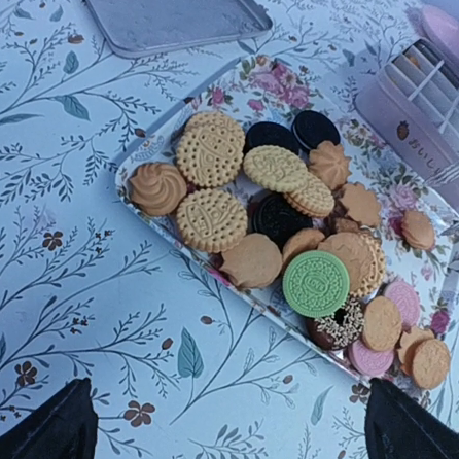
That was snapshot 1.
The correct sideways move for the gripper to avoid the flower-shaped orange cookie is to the left.
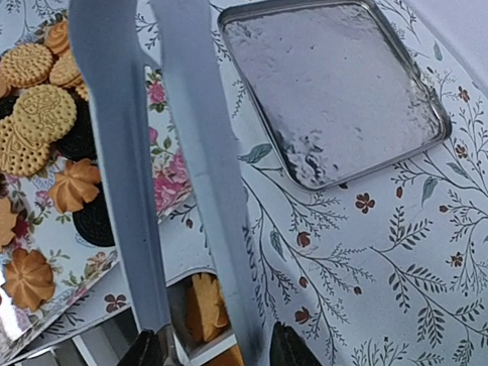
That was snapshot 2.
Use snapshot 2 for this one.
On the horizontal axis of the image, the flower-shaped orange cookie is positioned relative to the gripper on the left.
